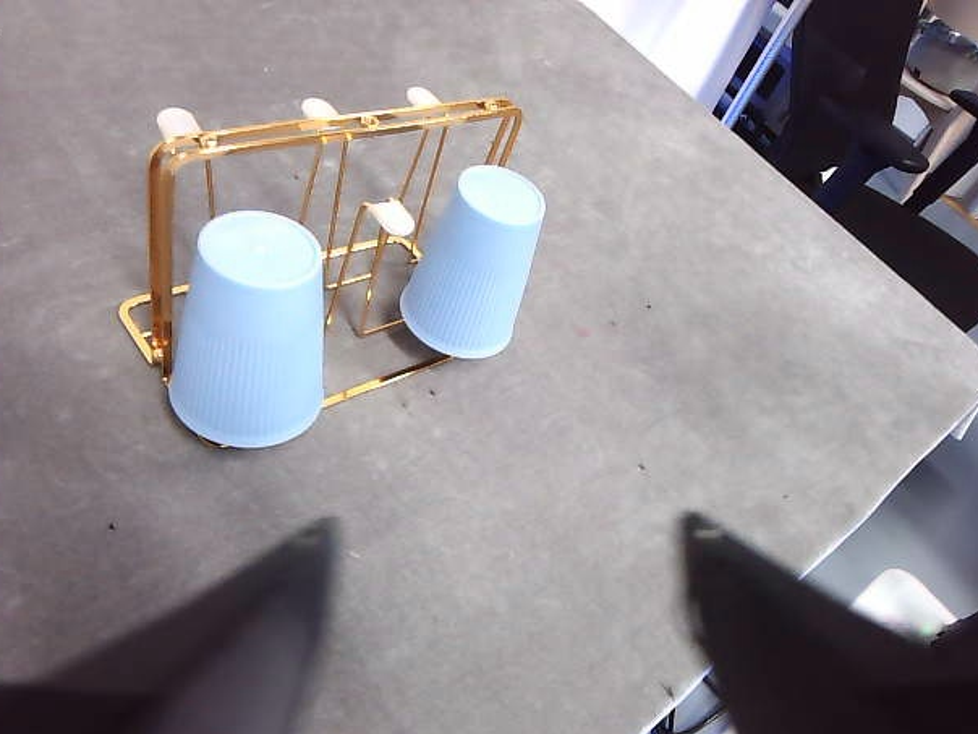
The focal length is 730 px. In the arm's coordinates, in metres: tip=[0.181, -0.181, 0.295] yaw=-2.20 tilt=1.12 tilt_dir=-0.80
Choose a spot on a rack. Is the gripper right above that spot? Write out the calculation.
Rack: at (326, 133)
Spot straight below the gripper: below the image
Offset right in the image ≈ -0.063 m
Offset up in the image ≈ 0.289 m
Image right, in the arm's axes = (cos(yaw), sin(yaw)) = (cos(-2.20), sin(-2.20)) = (-0.589, -0.808)
Image up, in the arm's axes = (-sin(yaw), cos(yaw)) = (0.808, -0.589)
Move = offset right × image right + offset up × image up = -0.063 × (-0.589, -0.808) + 0.289 × (0.808, -0.589) = (0.271, -0.119) m
Target = tip + move = (0.181, -0.181) + (0.271, -0.119) = (0.452, -0.300) m
Length of the move = √(0.271² + (-0.119)²) = 0.296 m
Lined up (within 0.02 m)? 0.296 ≥ 0.02, so no
